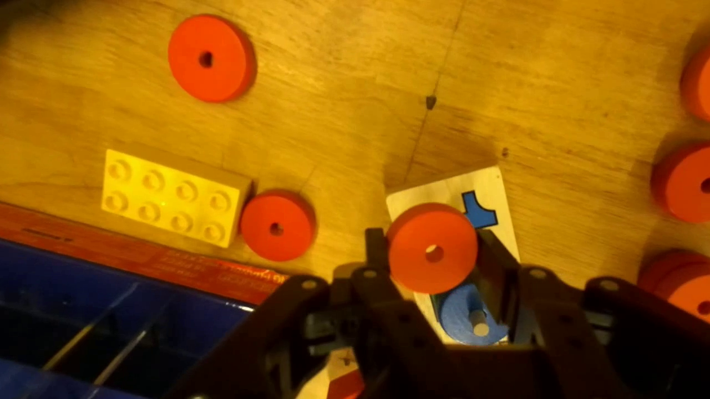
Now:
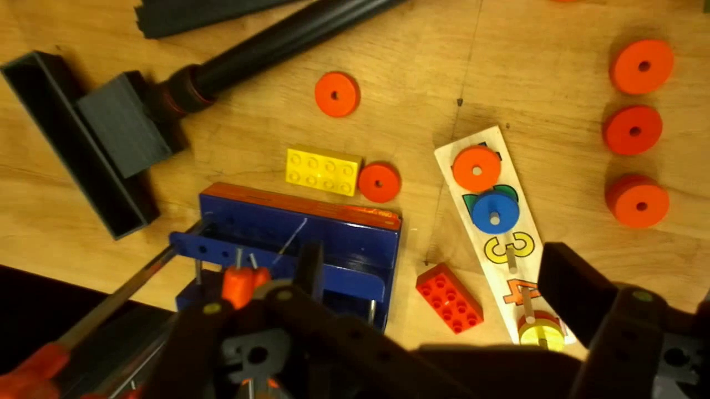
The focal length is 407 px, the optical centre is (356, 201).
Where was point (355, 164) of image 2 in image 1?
[235, 190]
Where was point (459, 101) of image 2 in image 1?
[430, 100]
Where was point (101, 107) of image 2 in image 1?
out of view
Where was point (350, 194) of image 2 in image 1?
[223, 243]
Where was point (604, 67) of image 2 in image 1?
[673, 73]
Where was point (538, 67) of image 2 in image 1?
[568, 58]
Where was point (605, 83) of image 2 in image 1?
[670, 100]
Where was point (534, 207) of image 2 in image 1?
hidden
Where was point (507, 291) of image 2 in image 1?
out of view
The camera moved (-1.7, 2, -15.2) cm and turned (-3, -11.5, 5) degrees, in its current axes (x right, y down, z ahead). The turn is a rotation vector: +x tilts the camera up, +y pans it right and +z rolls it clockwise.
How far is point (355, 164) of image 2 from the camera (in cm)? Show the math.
Same point in image 1: (235, 190)
Lens distortion: small
Corrected for the turn = (235, 190) rotated by (3, 11.5, -5) degrees = (318, 176)
Disparity in x = 318 - 355 = -37 px
Pixels from centre = 318 - 356 = -38 px
Depth = (focal length * move right - pixels from centre * move ahead) / disparity = (407 * (-1.7) - (-38) * (-15.2)) / (-37) = (-691.9 - 577.6) / (-37) = -1269.5 / (-37) = 34.3 cm
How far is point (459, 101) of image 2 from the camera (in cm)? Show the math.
Same point in image 1: (430, 100)
Lens distortion: small
Corrected for the turn = (430, 100) rotated by (3, 11.5, -5) degrees = (510, 60)
Disparity in x = 510 - 459 = 51 px
Pixels from centre = 510 - 356 = 154 px
Depth = (focal length * move right - pixels from centre * move ahead) / disparity = (407 * (-1.7) - 154 * (-15.2)) / 51 = (-691.9 - (-2340.8)) / 51 = 1648.9 / 51 = 32.3 cm
